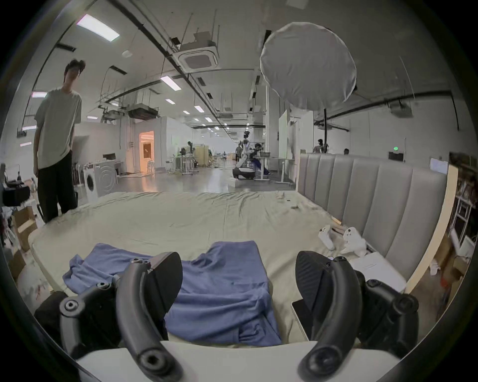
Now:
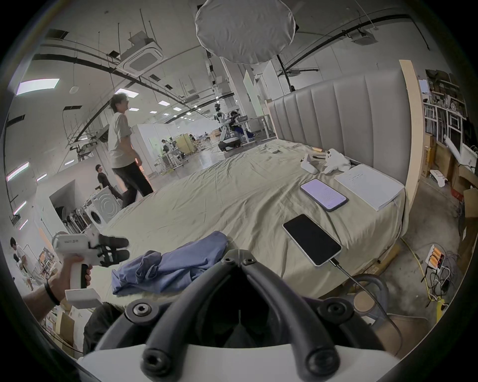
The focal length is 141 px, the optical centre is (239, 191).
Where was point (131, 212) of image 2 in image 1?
[125, 201]
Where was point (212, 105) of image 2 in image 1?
[241, 129]
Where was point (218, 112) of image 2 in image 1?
[245, 139]
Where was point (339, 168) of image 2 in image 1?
[356, 252]
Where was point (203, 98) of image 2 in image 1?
[235, 120]
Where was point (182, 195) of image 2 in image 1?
[184, 214]
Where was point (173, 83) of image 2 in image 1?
[214, 94]
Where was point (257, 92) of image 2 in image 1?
[288, 134]
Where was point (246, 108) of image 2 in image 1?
[272, 145]
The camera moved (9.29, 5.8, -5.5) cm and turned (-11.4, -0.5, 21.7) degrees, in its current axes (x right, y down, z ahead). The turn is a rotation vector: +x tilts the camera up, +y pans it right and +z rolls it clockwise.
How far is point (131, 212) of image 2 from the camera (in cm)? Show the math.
In image 1: (125, 201)
Lens distortion: too large to triangulate
Depth ≈ 97.0 cm
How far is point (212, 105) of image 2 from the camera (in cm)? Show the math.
In image 1: (241, 129)
Lens distortion: too large to triangulate
Depth ≈ 666.4 cm
